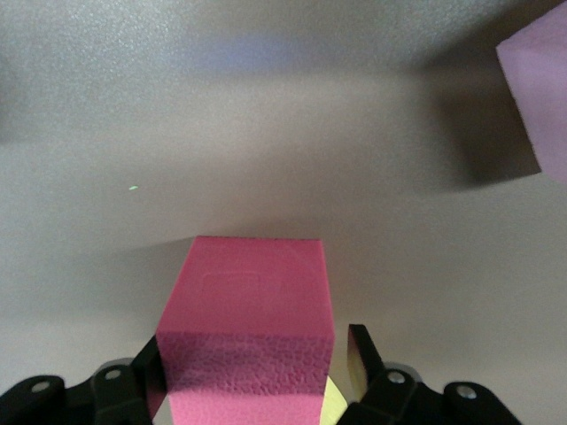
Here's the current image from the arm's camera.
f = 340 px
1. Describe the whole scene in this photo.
A bright pink block sits at the bottom of the view, near two black gripper fingers, with a bit of something yellow showing beside it. Part of a light purple block appears in the top right corner. They are on a plain grey surface with soft shadows.
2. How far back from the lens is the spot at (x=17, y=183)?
5.9 inches
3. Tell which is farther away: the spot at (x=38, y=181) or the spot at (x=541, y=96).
the spot at (x=38, y=181)
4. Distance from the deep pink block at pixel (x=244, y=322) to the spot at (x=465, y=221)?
4.5 inches
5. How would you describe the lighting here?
Dim and uneven, with soft shadows.
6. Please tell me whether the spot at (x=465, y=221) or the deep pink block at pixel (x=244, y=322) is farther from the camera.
the spot at (x=465, y=221)
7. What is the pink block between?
The pink block is between the two black gripper fingers.
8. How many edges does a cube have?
Twelve edges.
